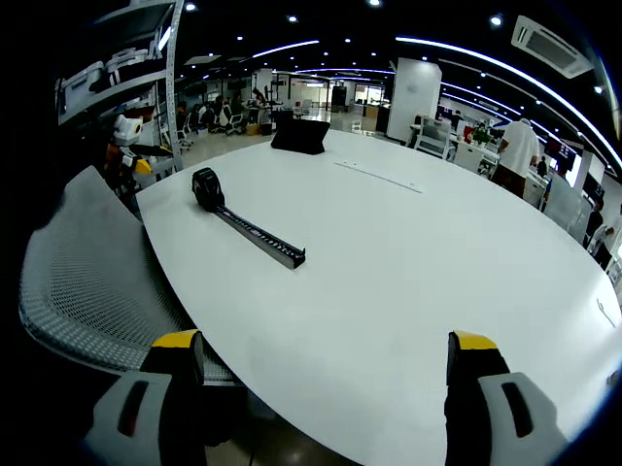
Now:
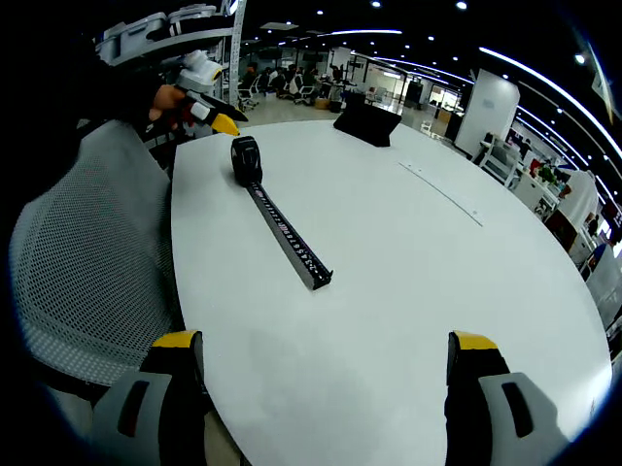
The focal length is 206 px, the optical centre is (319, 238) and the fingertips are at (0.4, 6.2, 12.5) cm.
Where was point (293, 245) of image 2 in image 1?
[267, 242]
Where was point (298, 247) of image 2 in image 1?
[272, 242]
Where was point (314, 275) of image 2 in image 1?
[292, 257]
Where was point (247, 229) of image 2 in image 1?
[225, 242]
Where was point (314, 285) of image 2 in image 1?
[293, 264]
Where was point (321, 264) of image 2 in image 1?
[294, 248]
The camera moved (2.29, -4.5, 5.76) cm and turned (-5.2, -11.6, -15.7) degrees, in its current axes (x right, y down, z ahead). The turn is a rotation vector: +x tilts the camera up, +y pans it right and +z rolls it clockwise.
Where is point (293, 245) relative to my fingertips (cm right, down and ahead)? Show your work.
Same point in image 1: (267, 242)
Lens distortion: small
With the camera's turn undone = (267, 242) rotated by (5.2, 11.6, 15.7) degrees = (312, 215)
Shift in y = 215 - 245 = -30 px
Pixels from centre = 215 - 238 = -23 px
Depth = (focal length * move down - pixels from centre * move ahead) / shift = (206 * (-4.5) - (-23) * 5.76) / (-30) = (-927 - (-132.48)) / (-30) = -794.52 / (-30) = 26.5 cm
Right of the camera = (x - centre x) * depth / focal length = (293 - 319) * 26.5 / 206 = -3.3 cm
Down from the camera = (y - centre y) * depth / focal length = (245 - 238) * 26.5 / 206 = 0.9 cm
From the fingertips = (right, down, depth) - fingertips = (-3.3, 0.9, 26.5) - (0.4, 6.2, 12.5) = (-3.7, -5.3, 14.0) cm
Between the fingers? no
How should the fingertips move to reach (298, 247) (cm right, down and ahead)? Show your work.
Same point in image 1: (272, 242)
Lens distortion: small
With the camera's turn undone = (272, 242) rotated by (5.2, 11.6, 15.7) degrees = (317, 217)
Shift in y = 217 - 247 = -30 px
Pixels from centre = 217 - 238 = -21 px
Depth = (focal length * move down - pixels from centre * move ahead) / shift = (206 * (-4.5) - (-21) * 5.76) / (-30) = (-927 - (-120.96)) / (-30) = -806.04 / (-30) = 26.9 cm
Right of the camera ≈ -2.6 cm
Down from the camera ≈ 1.1 cm
From the fingertips = (right, down, depth) - fingertips = (-2.6, 1.1, 26.9) - (0.4, 6.2, 12.5) = (-3.0, -5.1, 14.4) cm
Between the fingers? no
